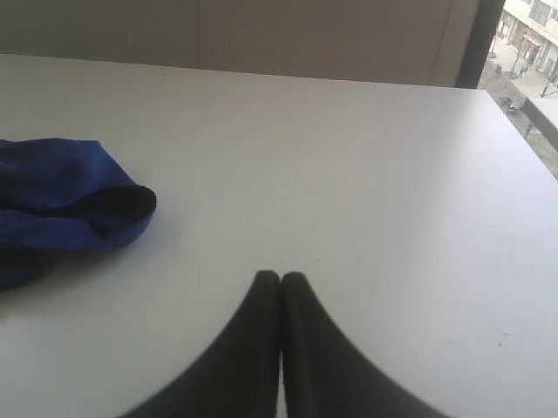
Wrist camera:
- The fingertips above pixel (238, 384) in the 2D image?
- yes
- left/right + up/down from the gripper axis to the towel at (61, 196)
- left: 19.1 centimetres; down: 6.3 centimetres
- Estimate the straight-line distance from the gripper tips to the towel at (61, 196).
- 33.0 centimetres
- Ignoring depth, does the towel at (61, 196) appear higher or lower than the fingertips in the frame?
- higher
